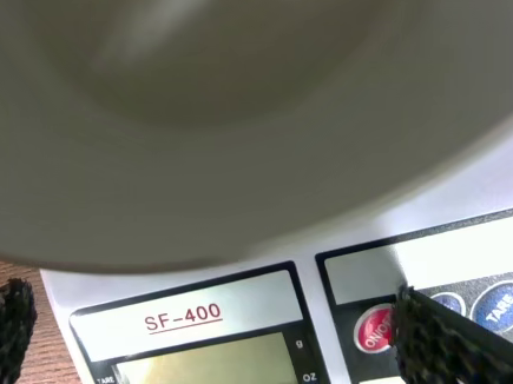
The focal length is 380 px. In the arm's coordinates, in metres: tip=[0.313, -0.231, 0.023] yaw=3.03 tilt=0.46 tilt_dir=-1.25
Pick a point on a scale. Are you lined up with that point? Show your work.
Scale: pixel (270, 318)
Spot straight below the gripper: (222, 294)
Gap right in the image ≈ 0.013 m
Gap up in the image ≈ -0.007 m
Image right, in the arm's axes = (cos(yaw), sin(yaw)) = (cos(3.03), sin(3.03)) = (-0.994, 0.111)
Image up, in the arm's axes = (-sin(yaw), cos(yaw)) = (-0.111, -0.994)
Move = gap right × image right + gap up × image up = 0.013 × (-0.994, 0.111) + (-0.007) × (-0.111, -0.994) = (-0.012, 0.008) m
Goal = tip + move = (0.313, -0.231) + (-0.012, 0.008) = (0.301, -0.223) m
Distance to move = √((-0.012)² + 0.008²) = 0.014 m
Lined up (within 0.02 m)? 0.014 < 0.02, so yes
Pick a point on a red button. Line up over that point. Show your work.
Red button: pixel (373, 332)
Spot straight below the gripper: (222, 294)
Gap right in the image ≈ 0.039 m
Gap up in the image ≈ -0.009 m
Image right, in the arm's axes = (cos(yaw), sin(yaw)) = (cos(3.03), sin(3.03)) = (-0.994, 0.111)
Image up, in the arm's axes = (-sin(yaw), cos(yaw)) = (-0.111, -0.994)
Move = gap right × image right + gap up × image up = 0.039 × (-0.994, 0.111) + (-0.009) × (-0.111, -0.994) = (-0.038, 0.013) m
Goal = tip + move = (0.313, -0.231) + (-0.038, 0.013) = (0.275, -0.218) m
Distance to move = √((-0.038)² + 0.013²) = 0.040 m
Lined up before the move (within 0.02 m)? 0.040 ≥ 0.02, so no
